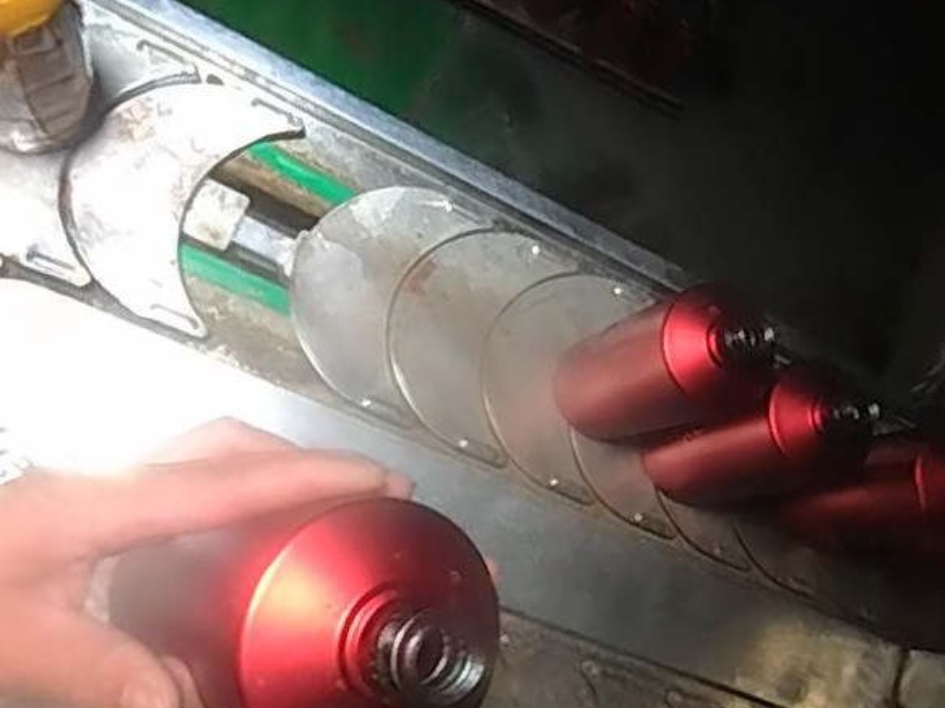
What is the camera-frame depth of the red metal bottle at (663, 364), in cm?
63.7
